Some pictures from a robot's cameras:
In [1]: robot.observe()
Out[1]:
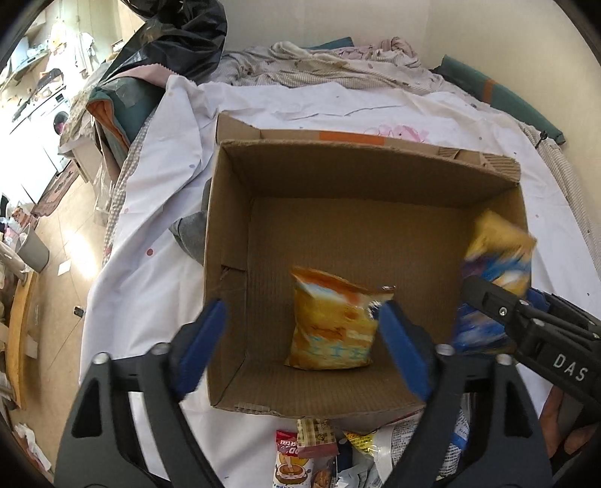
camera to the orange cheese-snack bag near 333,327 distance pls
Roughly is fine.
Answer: 18 centimetres
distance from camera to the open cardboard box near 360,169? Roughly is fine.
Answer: 18 centimetres
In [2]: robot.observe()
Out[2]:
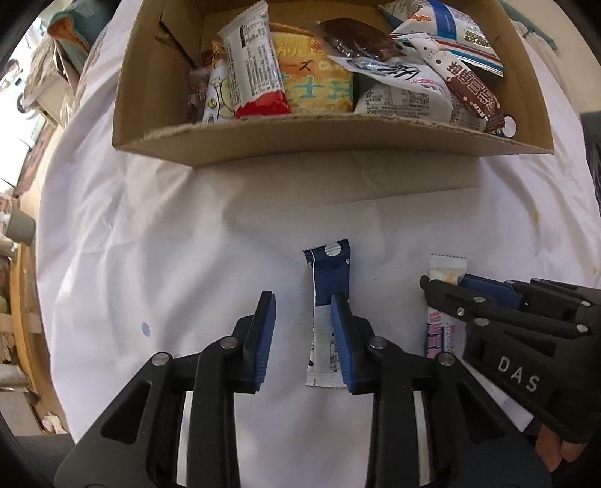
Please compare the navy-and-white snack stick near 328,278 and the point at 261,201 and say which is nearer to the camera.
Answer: The navy-and-white snack stick near 328,278
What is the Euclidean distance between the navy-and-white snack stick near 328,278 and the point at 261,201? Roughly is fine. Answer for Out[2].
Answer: 7 centimetres
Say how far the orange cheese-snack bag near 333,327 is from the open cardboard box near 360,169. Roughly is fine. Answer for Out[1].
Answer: 13 centimetres
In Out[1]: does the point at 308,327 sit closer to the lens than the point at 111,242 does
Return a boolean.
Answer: True
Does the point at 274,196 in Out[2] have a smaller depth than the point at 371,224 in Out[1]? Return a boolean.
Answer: True
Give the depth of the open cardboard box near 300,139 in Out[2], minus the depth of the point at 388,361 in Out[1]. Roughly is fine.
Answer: -9 centimetres
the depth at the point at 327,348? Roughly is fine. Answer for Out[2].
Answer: 12 centimetres
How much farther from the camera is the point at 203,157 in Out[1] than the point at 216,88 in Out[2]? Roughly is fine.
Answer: 25 centimetres
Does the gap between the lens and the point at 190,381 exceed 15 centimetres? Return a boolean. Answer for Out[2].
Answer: False
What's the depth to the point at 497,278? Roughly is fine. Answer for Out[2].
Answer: 14 centimetres
